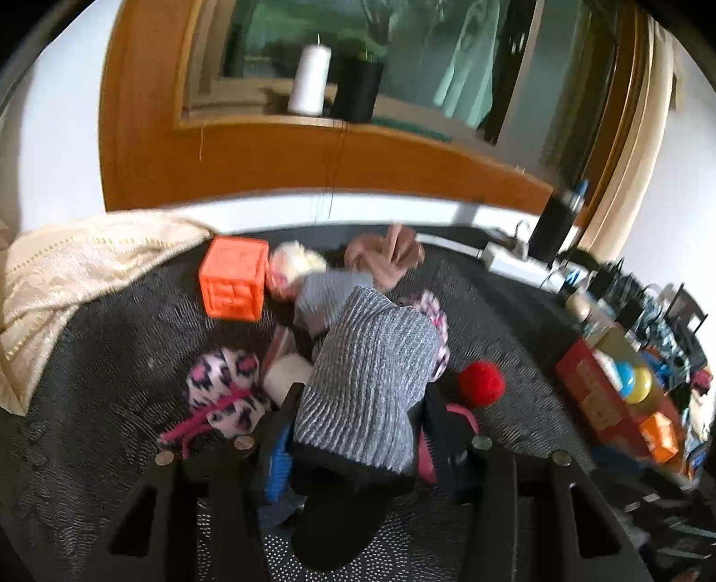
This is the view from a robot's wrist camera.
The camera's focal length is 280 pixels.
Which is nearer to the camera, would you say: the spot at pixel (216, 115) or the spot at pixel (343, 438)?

The spot at pixel (343, 438).

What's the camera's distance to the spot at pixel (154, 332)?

Roughly 20.3 centimetres.

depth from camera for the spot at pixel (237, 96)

Somewhere near 32.5 centimetres.

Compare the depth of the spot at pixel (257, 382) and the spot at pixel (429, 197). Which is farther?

That's the spot at pixel (429, 197).

